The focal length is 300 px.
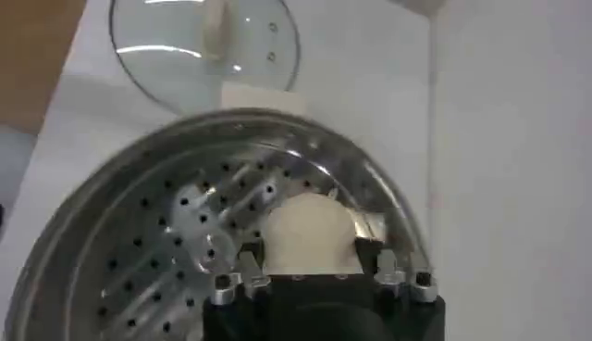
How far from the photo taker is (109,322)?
0.772 feet

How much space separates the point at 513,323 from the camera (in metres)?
0.375

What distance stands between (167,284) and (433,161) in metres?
0.486

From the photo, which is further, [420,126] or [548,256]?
[420,126]

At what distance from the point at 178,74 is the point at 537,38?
518 mm

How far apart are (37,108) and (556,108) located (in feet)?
3.911

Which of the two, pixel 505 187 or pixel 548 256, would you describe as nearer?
pixel 548 256

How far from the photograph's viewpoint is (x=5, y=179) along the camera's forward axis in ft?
2.466

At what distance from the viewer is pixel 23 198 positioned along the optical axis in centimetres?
36.1

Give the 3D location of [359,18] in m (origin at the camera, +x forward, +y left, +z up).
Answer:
(0.580, -0.118, 0.300)

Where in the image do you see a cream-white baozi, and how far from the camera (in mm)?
(305, 236), 182 mm

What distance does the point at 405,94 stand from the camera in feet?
1.886

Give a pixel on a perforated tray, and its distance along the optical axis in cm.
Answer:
(176,250), 26.2 cm

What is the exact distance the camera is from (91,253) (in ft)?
0.780

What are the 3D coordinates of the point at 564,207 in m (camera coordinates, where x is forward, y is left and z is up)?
(0.351, -0.315, -0.038)

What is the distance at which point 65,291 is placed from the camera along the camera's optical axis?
0.220 m

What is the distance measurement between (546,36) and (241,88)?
43.4 cm

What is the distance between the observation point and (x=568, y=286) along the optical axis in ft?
1.092

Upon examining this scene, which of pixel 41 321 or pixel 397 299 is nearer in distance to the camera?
pixel 397 299
